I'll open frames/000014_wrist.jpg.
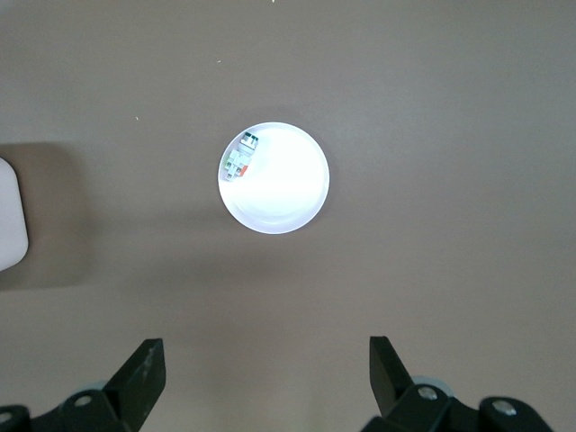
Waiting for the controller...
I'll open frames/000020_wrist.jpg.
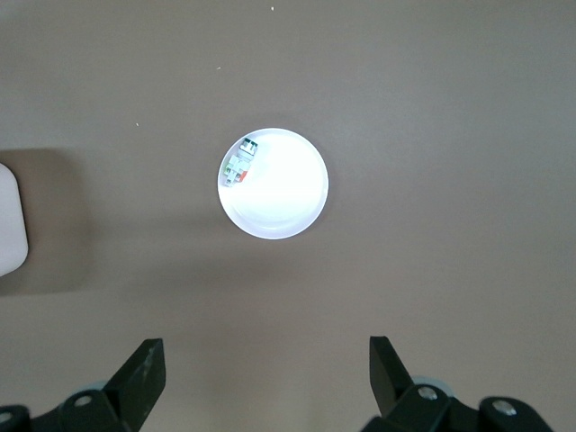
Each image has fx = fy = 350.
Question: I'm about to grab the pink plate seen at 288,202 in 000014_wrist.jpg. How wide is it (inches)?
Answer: About 7.3 inches

